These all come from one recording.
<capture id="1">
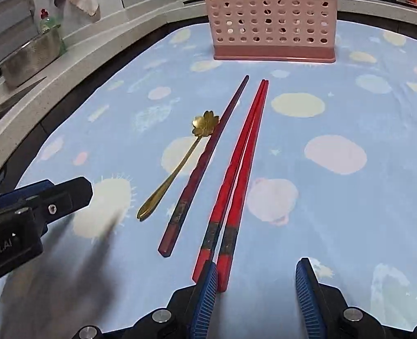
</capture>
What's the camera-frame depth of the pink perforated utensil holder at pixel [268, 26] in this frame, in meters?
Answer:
I'd say 0.306m.
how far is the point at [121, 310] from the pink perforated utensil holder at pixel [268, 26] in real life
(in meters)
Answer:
Close to 0.357m.
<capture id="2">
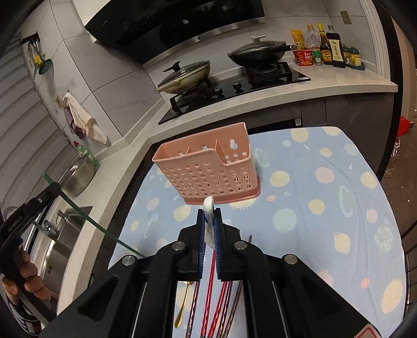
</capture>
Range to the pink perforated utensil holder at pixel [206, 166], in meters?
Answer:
I'd estimate 0.284m.
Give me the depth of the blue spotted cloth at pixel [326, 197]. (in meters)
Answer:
Depth: 0.253m.
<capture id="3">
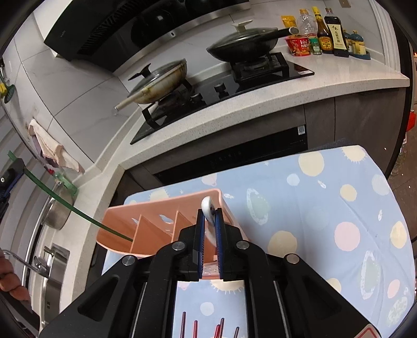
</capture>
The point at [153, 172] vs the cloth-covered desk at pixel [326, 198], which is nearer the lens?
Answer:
Looks like the cloth-covered desk at pixel [326, 198].
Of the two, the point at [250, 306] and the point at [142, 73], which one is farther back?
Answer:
That's the point at [142, 73].
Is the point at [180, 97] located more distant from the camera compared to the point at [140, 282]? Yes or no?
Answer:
yes
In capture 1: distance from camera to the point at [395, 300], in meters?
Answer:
Maybe 0.092m.
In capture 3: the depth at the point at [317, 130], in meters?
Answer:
The camera is 0.433m from the point at [317, 130].
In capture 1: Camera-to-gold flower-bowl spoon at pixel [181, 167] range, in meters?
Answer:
The gold flower-bowl spoon at pixel [181, 167] sits about 0.207m away.
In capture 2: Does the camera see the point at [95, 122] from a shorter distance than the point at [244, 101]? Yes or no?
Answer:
no
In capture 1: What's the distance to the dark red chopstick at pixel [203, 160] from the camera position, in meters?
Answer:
0.205m or so.
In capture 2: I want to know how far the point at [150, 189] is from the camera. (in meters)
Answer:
0.499m, roughly.
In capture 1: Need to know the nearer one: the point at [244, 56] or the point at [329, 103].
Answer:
It looks like the point at [329, 103] is nearer.
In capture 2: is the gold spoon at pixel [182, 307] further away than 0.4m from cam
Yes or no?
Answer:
no
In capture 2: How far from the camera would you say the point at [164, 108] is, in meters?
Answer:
That's 1.008m.
